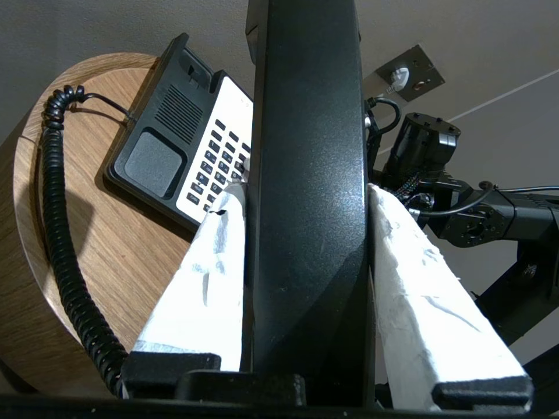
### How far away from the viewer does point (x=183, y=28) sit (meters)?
0.533

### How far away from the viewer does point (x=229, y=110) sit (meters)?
0.469

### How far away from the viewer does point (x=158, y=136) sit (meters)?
0.383

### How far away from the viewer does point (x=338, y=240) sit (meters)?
0.099

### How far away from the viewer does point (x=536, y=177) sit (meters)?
0.811

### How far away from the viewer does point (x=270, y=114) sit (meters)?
0.109

